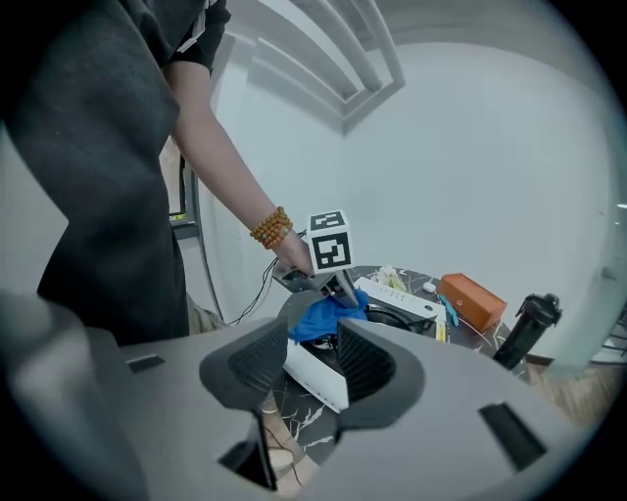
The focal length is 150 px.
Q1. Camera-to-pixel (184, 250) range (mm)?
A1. approximately 635 mm

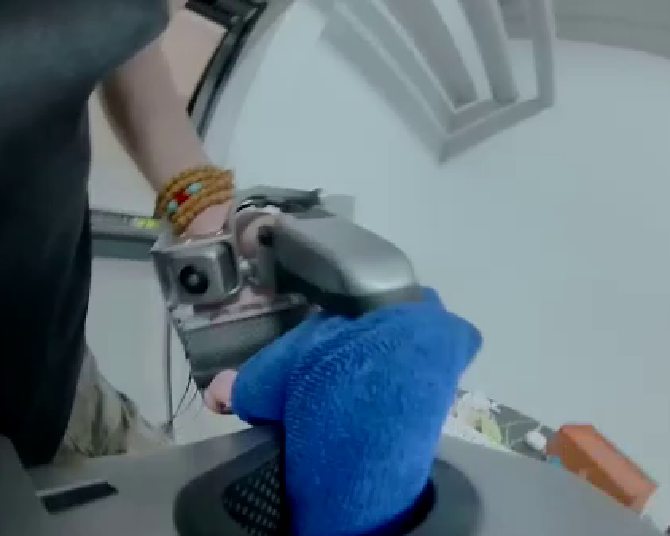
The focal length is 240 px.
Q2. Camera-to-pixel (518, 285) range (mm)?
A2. approximately 836 mm

